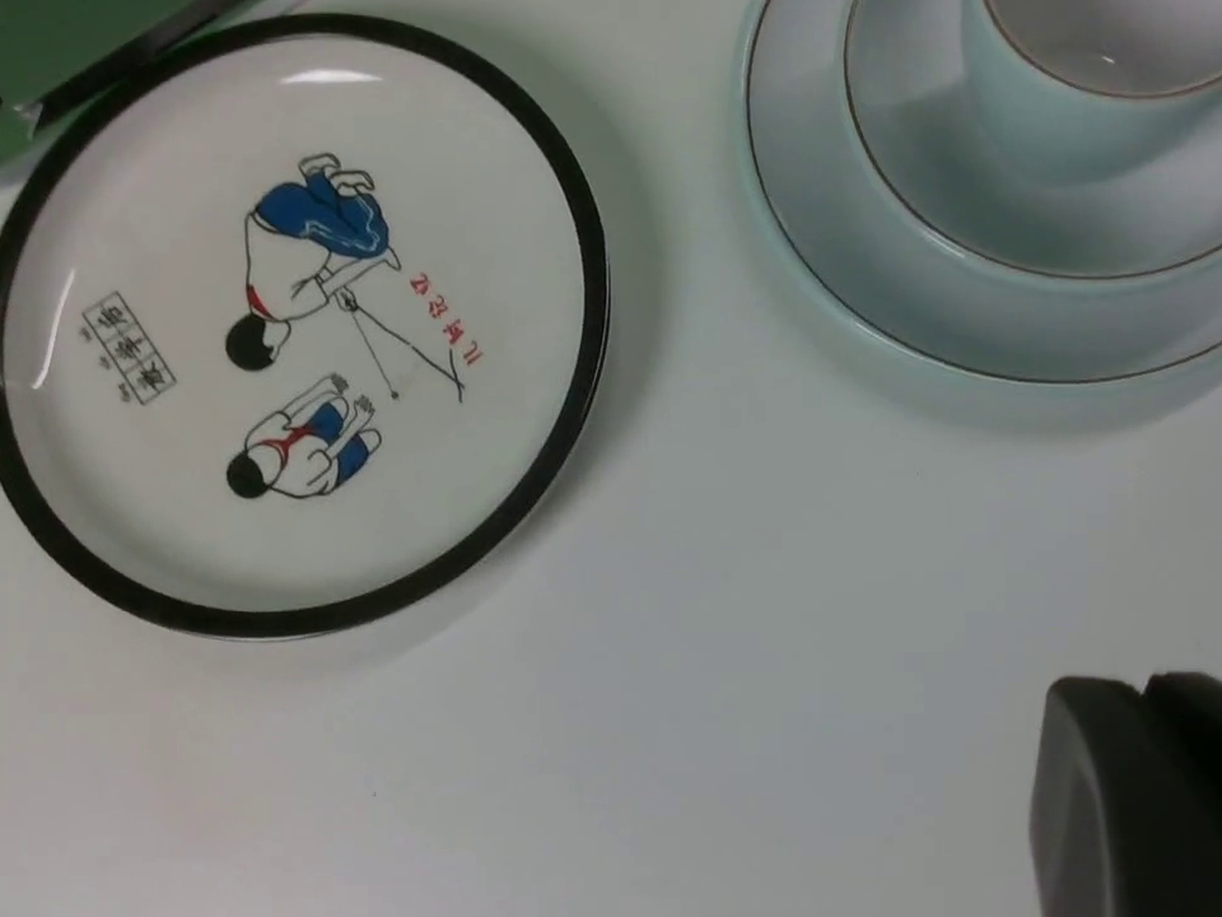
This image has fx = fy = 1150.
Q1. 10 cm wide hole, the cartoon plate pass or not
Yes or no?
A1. No.

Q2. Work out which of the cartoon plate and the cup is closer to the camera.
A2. cup

